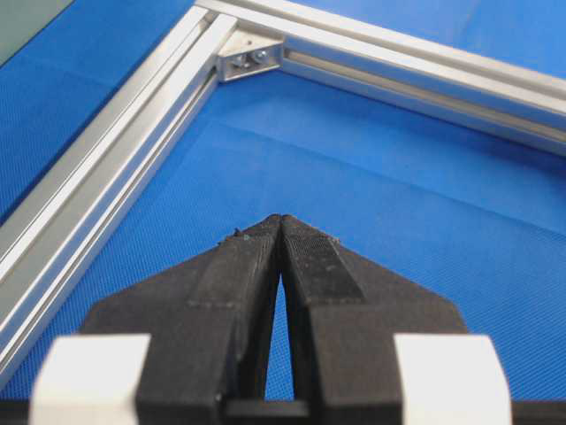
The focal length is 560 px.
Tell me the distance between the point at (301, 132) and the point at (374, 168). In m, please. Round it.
~0.04 metres
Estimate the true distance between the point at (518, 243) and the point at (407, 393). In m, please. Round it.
~0.23 metres
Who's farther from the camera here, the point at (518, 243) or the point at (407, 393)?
the point at (518, 243)
